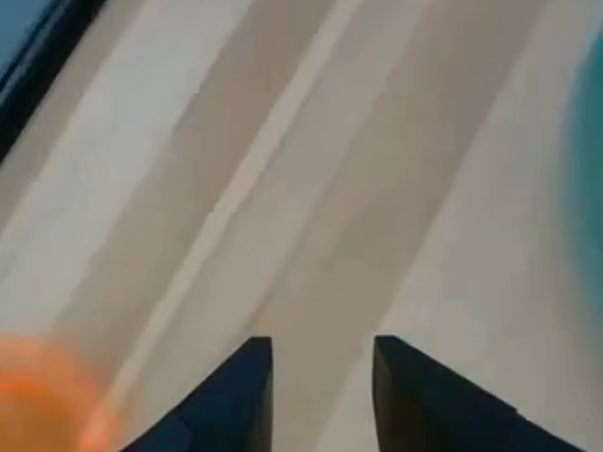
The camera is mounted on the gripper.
Q: What distance is point x=341, y=265 from the camera at?
(A) 0.250 meters
(B) 0.175 meters
A: (A)
Q: Give me the depth of point x=343, y=179.
(A) 0.267 meters
(B) 0.510 meters
A: (A)
Q: Is the camera more than 0.7 meters away from point x=6, y=211?
(A) No
(B) Yes
A: (A)
Q: Between point x=174, y=265 and point x=395, y=367, what's the distance?
(A) 0.323 meters
(B) 0.121 meters
(C) 0.198 meters
A: (C)
Q: Point x=395, y=367 is less than 0.05 meters from camera, true?
(A) Yes
(B) No
A: (B)
